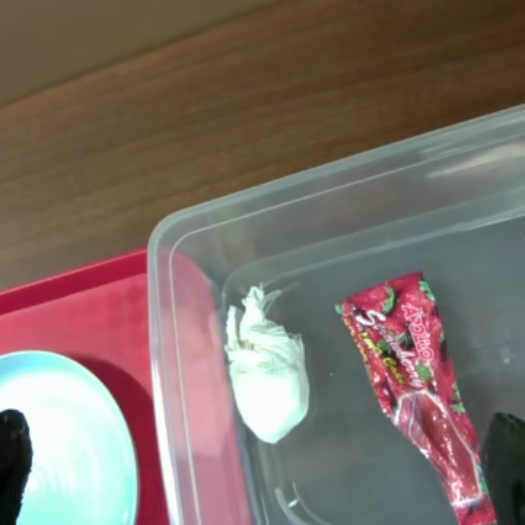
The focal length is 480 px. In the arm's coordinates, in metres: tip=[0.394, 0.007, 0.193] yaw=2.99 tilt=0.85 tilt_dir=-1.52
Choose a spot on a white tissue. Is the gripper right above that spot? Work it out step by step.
White tissue: pixel (263, 349)
Going straight down, the gripper lands at: (335, 450)
Gap right in the image: about -0.037 m
Gap up in the image: about 0.054 m
Image right, in the arm's axes = (cos(yaw), sin(yaw)) = (cos(2.99), sin(2.99)) = (-0.989, 0.151)
Image up, in the arm's axes = (-sin(yaw), cos(yaw)) = (-0.151, -0.989)
Move = gap right * image right + gap up * image up = -0.037 * (-0.989, 0.151) + 0.054 * (-0.151, -0.989) = (0.028, -0.059) m
Goal = tip + move = (0.394, 0.007) + (0.028, -0.059) = (0.422, -0.052) m
Length of the move = sqrt(0.028^2 + (-0.059)^2) = 0.065 m
Lined up (within 0.02 m)? 0.065 >= 0.02, so no
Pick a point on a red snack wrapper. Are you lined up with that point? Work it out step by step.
Red snack wrapper: pixel (388, 314)
Going straight down, the gripper lands at: (335, 450)
Gap right in the image: about 0.037 m
Gap up in the image: about 0.075 m
Image right, in the arm's axes = (cos(yaw), sin(yaw)) = (cos(2.99), sin(2.99)) = (-0.989, 0.151)
Image up, in the arm's axes = (-sin(yaw), cos(yaw)) = (-0.151, -0.989)
Move = gap right * image right + gap up * image up = 0.037 * (-0.989, 0.151) + 0.075 * (-0.151, -0.989) = (-0.048, -0.069) m
Goal = tip + move = (0.394, 0.007) + (-0.048, -0.069) = (0.346, -0.062) m
Length of the move = sqrt((-0.048)^2 + (-0.069)^2) = 0.084 m
Lined up (within 0.02 m)? 0.084 >= 0.02, so no
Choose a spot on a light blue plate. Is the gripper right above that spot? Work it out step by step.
Light blue plate: pixel (80, 490)
Going straight down, the gripper lands at: (335, 450)
Gap right in the image: about -0.164 m
Gap up in the image: about -0.025 m
Image right, in the arm's axes = (cos(yaw), sin(yaw)) = (cos(2.99), sin(2.99)) = (-0.989, 0.151)
Image up, in the arm's axes = (-sin(yaw), cos(yaw)) = (-0.151, -0.989)
Move = gap right * image right + gap up * image up = -0.164 * (-0.989, 0.151) + (-0.025) * (-0.151, -0.989) = (0.166, 0.000) m
Goal = tip + move = (0.394, 0.007) + (0.166, 0.000) = (0.560, 0.007) m
Length of the move = sqrt(0.166^2 + 0.000^2) = 0.166 m
Lined up (within 0.02 m)? 0.166 >= 0.02, so no
